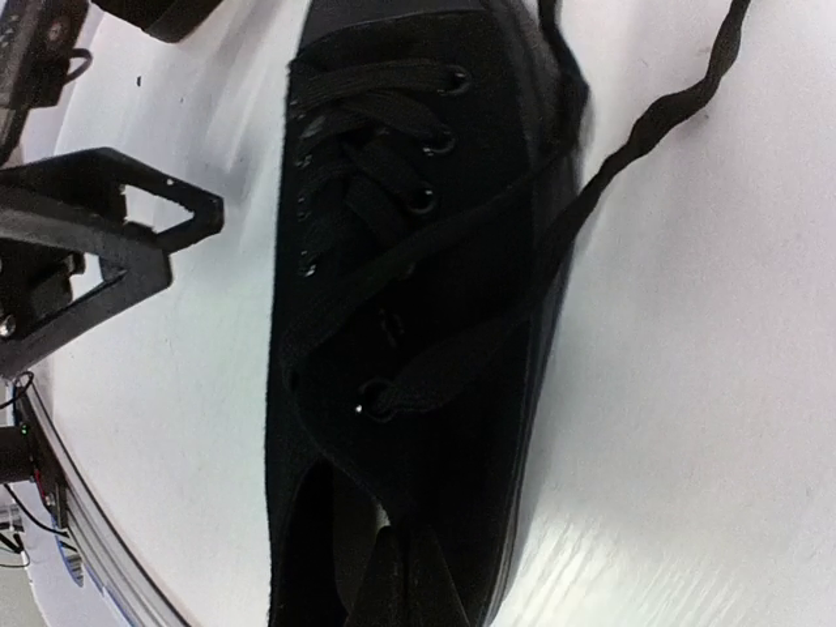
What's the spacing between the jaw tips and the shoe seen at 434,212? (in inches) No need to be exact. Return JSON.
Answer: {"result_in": 3}
